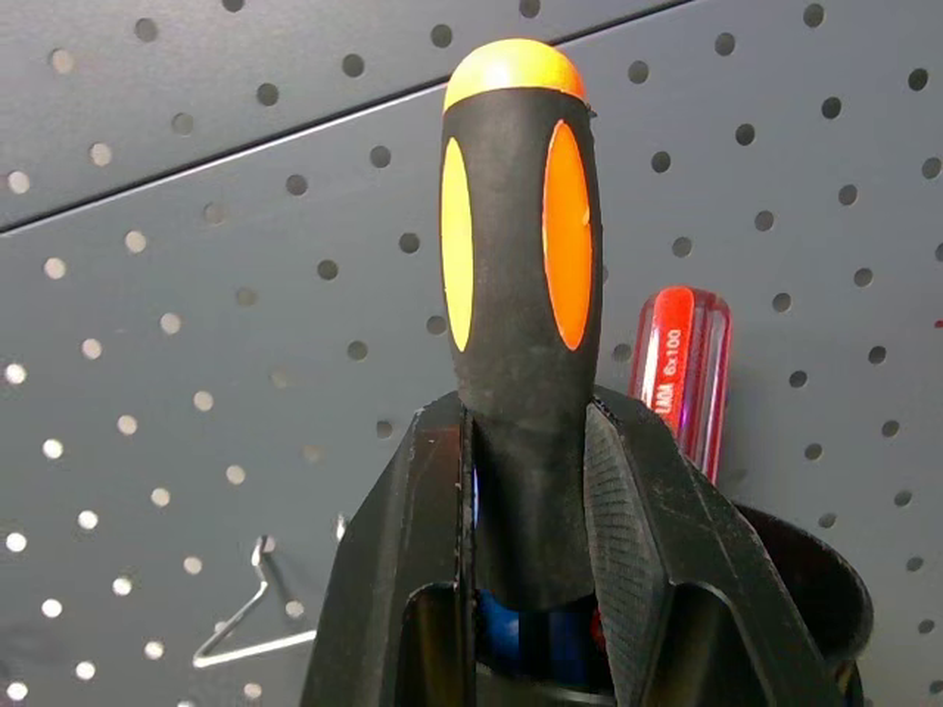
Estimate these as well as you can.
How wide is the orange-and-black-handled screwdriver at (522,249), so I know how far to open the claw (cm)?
2.3 centimetres
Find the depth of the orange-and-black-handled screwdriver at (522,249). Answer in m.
0.083 metres
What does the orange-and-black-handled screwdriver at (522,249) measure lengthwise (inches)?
3.4 inches
